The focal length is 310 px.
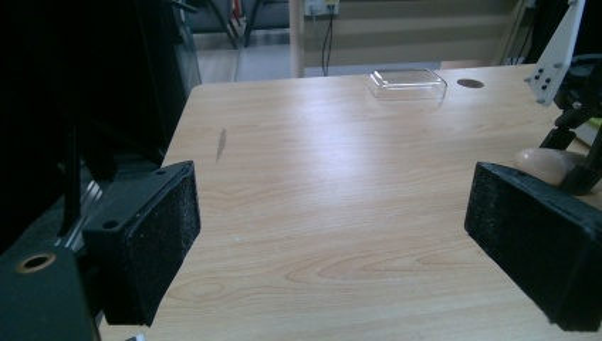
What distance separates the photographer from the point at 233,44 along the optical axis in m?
3.327

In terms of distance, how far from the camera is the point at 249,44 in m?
3.413

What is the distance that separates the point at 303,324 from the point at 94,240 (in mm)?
204

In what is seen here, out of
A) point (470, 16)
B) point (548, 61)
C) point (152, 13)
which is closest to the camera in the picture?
point (548, 61)

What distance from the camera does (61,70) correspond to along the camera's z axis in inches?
48.35

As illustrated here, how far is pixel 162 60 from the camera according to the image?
1.397 meters

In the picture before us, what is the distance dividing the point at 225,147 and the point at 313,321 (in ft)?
0.923

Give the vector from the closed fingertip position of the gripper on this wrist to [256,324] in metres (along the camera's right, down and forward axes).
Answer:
(-0.044, 0.114, 0.120)

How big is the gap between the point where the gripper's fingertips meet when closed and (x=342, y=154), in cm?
31.1

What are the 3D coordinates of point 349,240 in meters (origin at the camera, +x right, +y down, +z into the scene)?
(0.047, 0.067, 0.297)

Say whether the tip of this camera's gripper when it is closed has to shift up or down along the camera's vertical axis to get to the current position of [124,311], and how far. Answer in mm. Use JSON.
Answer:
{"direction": "down", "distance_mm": 28}

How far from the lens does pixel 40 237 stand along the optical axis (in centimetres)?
121.9

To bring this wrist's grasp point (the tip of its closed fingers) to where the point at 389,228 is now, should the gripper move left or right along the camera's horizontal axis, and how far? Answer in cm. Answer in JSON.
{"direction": "right", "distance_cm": 7.9}

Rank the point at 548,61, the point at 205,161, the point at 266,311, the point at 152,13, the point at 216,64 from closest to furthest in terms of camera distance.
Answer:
the point at 266,311
the point at 548,61
the point at 205,161
the point at 152,13
the point at 216,64

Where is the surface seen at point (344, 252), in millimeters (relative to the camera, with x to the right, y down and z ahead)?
(40, 75, 286)

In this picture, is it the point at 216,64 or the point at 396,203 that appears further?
the point at 216,64

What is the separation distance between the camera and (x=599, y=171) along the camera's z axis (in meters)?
0.299

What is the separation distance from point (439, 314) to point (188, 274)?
208 millimetres

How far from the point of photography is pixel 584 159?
333 millimetres

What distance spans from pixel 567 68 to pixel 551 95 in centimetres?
2.6

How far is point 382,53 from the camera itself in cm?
169.7

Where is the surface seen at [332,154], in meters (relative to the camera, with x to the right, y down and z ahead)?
(0.043, -0.023, 0.419)

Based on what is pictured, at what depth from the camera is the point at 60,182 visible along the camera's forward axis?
1.341 meters

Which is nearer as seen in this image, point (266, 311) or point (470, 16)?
point (266, 311)

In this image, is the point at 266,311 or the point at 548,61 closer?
the point at 266,311

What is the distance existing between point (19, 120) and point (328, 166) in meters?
1.370

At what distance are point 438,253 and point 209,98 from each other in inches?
18.73
